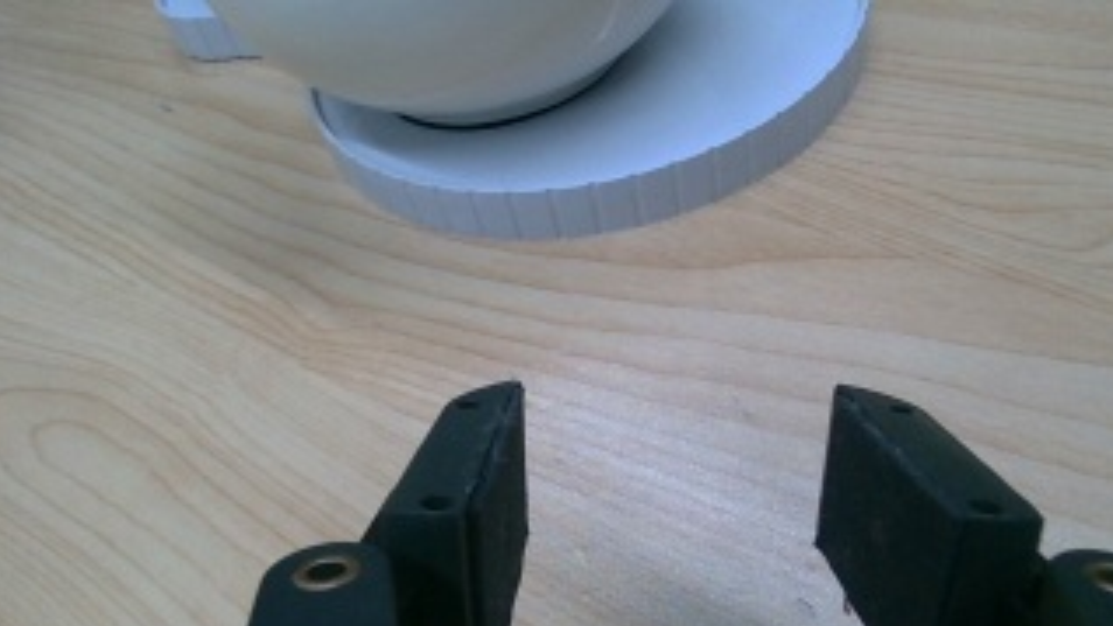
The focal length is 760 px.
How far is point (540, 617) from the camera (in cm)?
13.7
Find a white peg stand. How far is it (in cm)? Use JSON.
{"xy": [726, 89], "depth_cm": 19.4}
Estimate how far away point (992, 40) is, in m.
0.213
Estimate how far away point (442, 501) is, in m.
0.077
